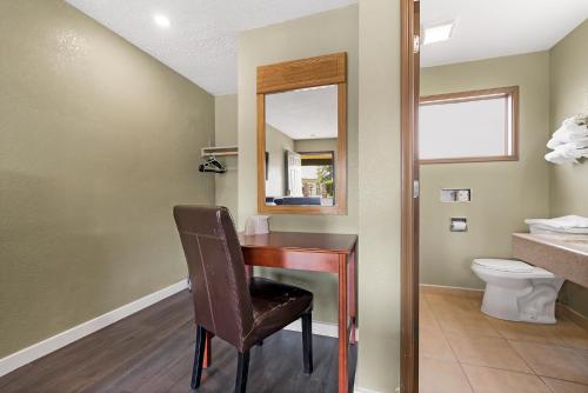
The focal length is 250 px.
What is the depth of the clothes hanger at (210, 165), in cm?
312.6
